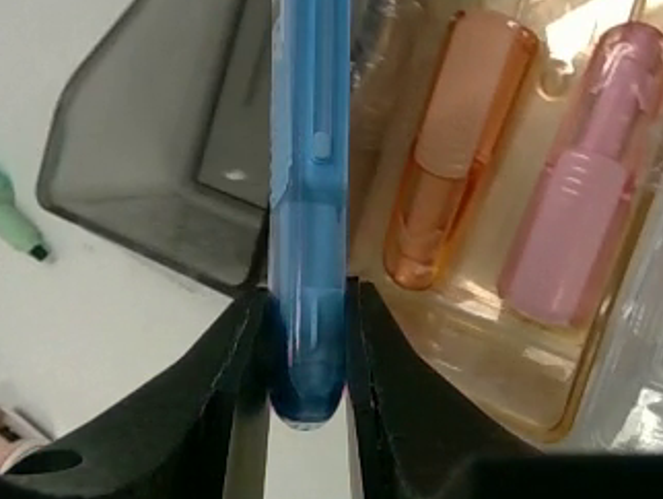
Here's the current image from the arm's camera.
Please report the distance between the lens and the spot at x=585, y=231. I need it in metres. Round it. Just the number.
0.22

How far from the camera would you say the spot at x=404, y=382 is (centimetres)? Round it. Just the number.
10

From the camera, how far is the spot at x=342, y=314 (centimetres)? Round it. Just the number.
14

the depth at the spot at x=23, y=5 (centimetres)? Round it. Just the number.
33

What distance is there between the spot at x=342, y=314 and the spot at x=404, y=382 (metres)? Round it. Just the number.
0.04

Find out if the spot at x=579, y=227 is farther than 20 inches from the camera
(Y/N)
N

